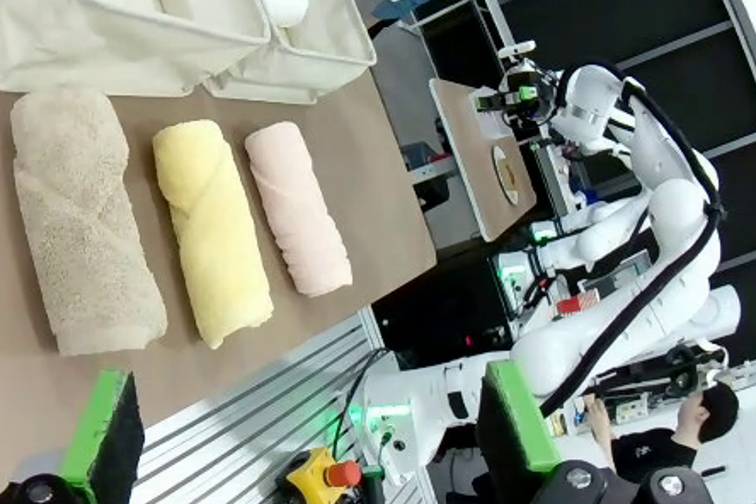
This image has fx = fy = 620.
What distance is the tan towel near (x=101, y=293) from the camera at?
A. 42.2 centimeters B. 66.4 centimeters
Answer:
A
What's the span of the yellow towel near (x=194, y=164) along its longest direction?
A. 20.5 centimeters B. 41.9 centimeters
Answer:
A
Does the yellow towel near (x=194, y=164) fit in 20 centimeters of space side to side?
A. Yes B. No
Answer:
A
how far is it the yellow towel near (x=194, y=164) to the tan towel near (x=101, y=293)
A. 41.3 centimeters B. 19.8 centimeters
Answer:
B
